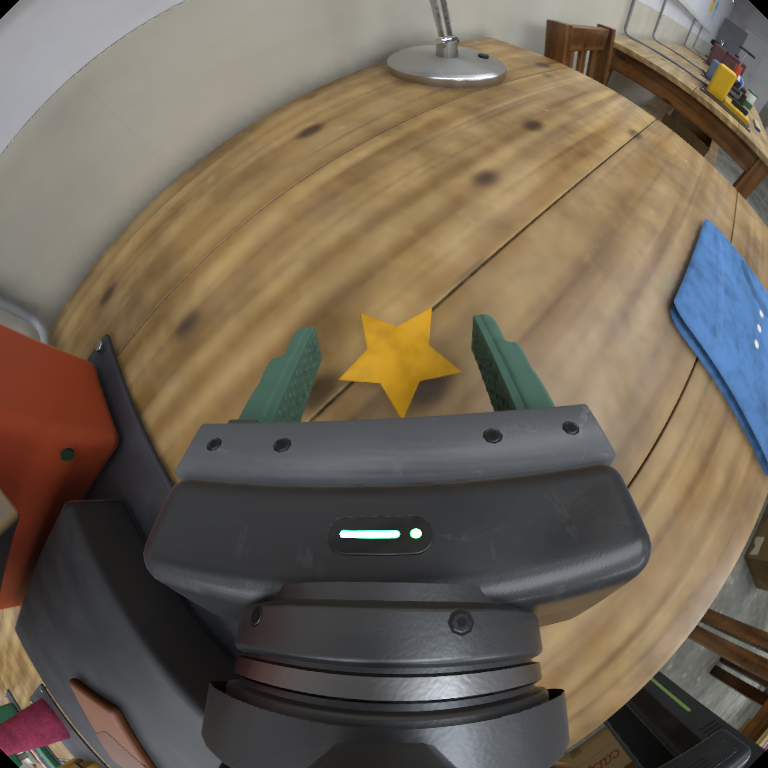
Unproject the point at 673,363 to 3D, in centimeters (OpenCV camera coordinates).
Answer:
(22.2, -1.6, 17.3)

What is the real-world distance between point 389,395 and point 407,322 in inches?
1.88

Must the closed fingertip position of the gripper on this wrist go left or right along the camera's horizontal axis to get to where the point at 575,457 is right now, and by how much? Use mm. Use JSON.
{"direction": "right", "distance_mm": 37}

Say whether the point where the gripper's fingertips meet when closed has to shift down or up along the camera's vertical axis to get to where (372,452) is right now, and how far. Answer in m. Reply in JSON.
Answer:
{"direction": "down", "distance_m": 0.040}

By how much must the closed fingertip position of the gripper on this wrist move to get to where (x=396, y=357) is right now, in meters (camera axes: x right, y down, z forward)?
(0.002, 0.008, 0.031)

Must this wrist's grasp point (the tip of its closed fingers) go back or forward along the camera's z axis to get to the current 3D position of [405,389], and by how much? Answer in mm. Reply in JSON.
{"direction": "forward", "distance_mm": 26}

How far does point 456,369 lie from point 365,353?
5.6 centimetres

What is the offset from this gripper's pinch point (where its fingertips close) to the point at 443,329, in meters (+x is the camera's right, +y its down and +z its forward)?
(0.032, -0.010, 0.034)

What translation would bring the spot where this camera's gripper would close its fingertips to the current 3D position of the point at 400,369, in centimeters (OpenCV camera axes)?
(0.4, 1.6, 2.9)

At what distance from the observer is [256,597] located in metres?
0.046

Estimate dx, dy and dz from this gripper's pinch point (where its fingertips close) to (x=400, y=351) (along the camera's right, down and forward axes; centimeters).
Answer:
(0.5, 0.5, 3.2)

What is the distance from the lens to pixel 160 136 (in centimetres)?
22.0

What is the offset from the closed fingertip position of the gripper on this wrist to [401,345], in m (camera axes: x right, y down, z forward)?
(0.005, 0.001, 0.032)

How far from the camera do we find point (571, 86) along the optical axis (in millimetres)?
269

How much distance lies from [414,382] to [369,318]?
0.051m

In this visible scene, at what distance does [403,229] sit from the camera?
217 mm

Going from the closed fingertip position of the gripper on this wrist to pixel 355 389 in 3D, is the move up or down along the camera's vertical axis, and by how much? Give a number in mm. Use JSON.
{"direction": "down", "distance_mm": 28}

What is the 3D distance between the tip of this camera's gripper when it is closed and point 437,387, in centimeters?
4.6

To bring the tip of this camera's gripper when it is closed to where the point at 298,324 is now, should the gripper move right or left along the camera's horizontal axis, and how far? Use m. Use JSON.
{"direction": "left", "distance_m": 0.063}

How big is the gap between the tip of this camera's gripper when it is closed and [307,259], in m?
0.108
